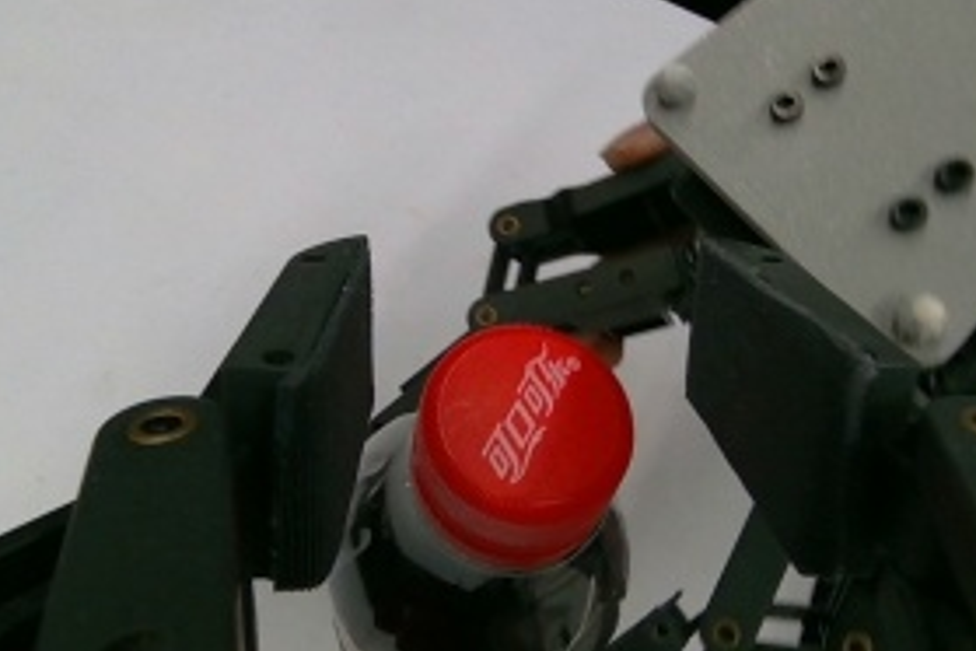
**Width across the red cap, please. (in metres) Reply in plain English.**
Approximately 0.030 metres.

